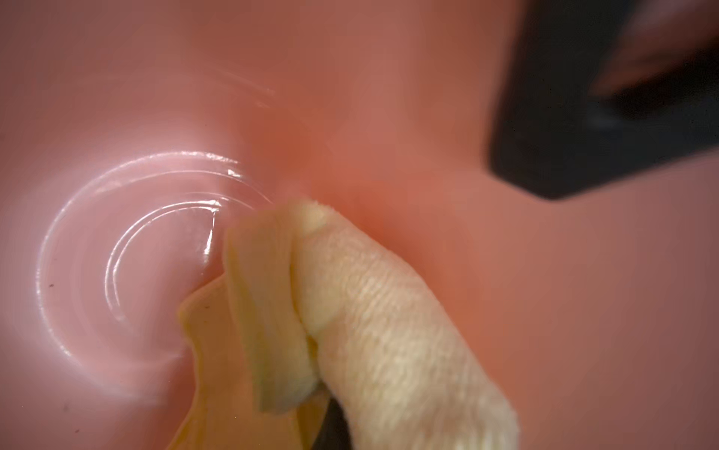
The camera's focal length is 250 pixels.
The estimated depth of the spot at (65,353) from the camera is 10 cm.
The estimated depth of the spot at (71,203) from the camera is 10 cm.
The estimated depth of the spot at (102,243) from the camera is 10 cm.
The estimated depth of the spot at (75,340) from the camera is 10 cm.
